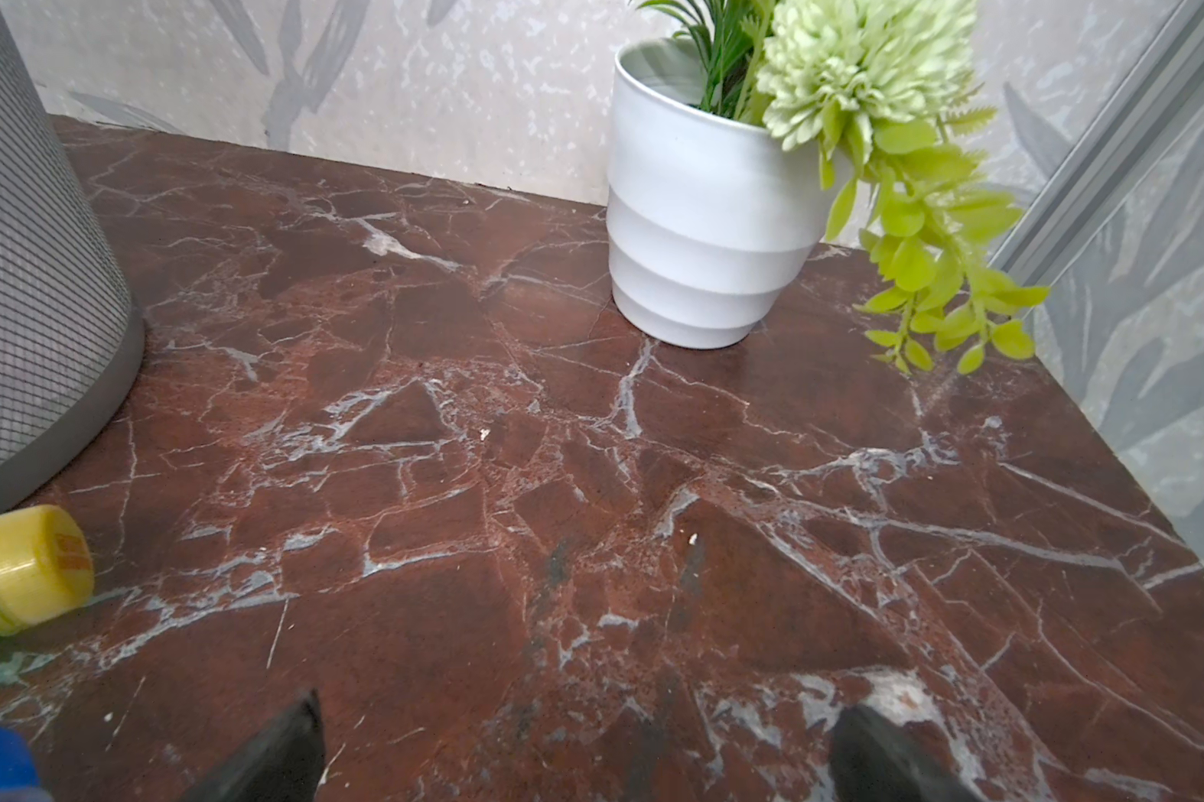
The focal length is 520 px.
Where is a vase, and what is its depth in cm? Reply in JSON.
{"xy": [719, 204], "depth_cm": 22.3}
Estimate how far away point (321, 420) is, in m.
0.231
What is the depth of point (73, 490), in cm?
19.5
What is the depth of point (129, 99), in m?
0.406
